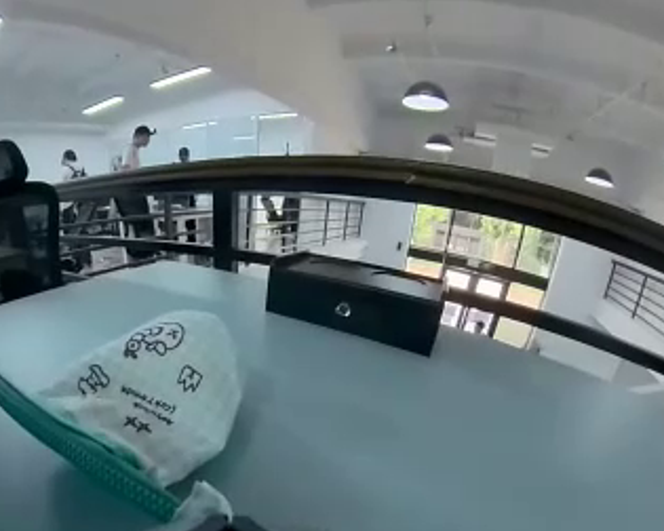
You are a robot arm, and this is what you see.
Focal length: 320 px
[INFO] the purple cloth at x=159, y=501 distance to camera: Not found.
